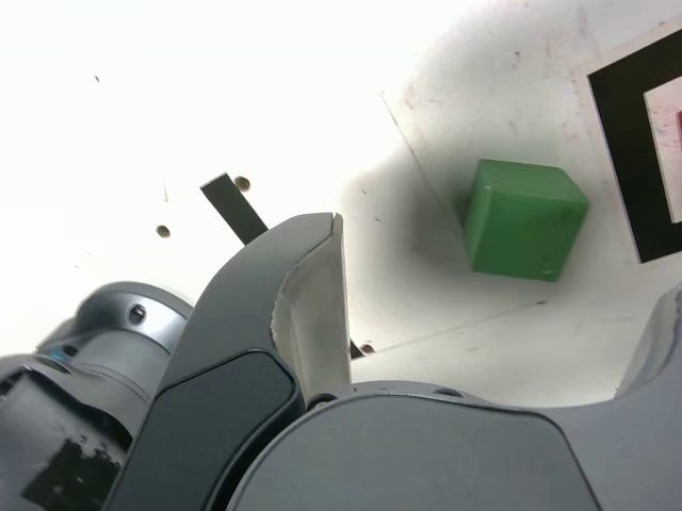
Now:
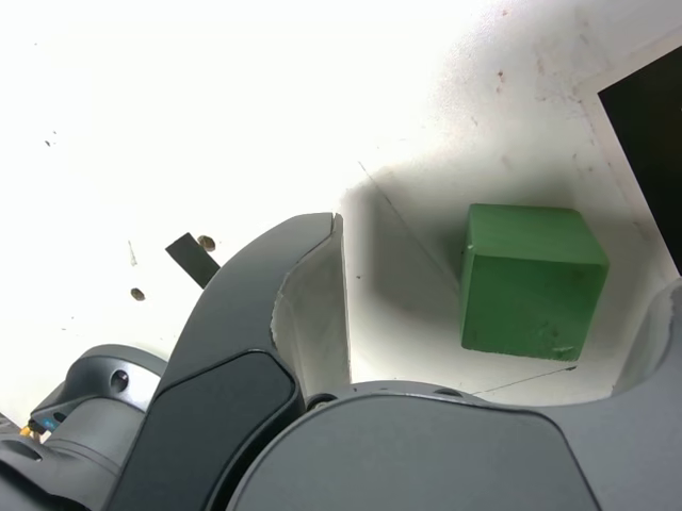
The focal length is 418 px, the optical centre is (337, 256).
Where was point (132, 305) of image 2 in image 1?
[156, 241]
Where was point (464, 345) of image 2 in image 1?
[473, 269]
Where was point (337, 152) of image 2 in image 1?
[375, 108]
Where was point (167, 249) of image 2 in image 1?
[202, 188]
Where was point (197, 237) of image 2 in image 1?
[234, 178]
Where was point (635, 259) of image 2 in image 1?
[599, 211]
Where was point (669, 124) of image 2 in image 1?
[635, 104]
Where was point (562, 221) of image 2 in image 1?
[552, 175]
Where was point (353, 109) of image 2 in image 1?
[394, 71]
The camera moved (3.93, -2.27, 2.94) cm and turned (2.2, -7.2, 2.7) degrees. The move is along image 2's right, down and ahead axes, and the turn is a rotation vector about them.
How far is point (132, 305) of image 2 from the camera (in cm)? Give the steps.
Match in image 1: (156, 241)
Lens distortion: small
Without the rotation = (156, 241) rotated by (-2.2, 7.2, -2.7) degrees = (215, 264)
Shift in x = 215 - 132 = 83 px
Pixels from centre = 215 - 337 = -122 px
Depth = (focal length * move right - pixels from centre * move ahead) / shift = (418 * 3.93 - (-122) * 2.94) / 83 = (1642.74 - (-358.68)) / 83 = 2001.42 / 83 = 24.1 cm
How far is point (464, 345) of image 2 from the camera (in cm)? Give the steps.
Match in image 1: (473, 269)
Lens distortion: small
Without the rotation = (473, 269) rotated by (-2.2, 7.2, -2.7) degrees = (535, 278)
Shift in x = 535 - 464 = 71 px
Pixels from centre = 535 - 337 = 198 px
Depth = (focal length * move right - pixels from centre * move ahead) / shift = (418 * 3.93 - 198 * 2.94) / 71 = (1642.74 - 582.12) / 71 = 1060.62 / 71 = 14.9 cm
